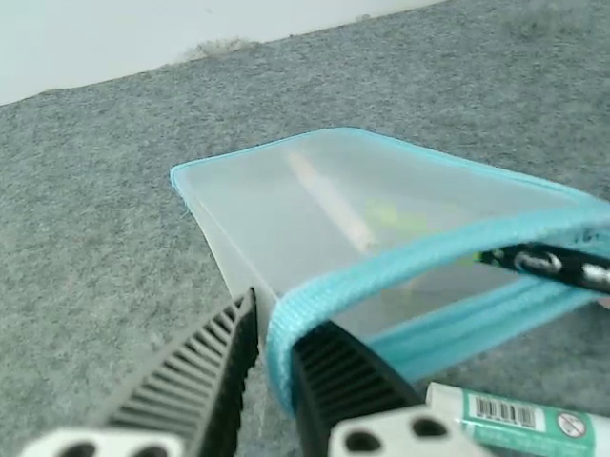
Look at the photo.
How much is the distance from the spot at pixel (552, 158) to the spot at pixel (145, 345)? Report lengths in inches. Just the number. 10.3
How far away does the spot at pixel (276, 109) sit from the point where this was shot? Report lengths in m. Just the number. 0.325
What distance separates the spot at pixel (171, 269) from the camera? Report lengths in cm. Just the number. 24.2
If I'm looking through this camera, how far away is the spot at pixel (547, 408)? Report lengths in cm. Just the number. 17.8
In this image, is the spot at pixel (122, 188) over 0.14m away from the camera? yes
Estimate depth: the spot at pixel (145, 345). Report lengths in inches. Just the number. 8.4
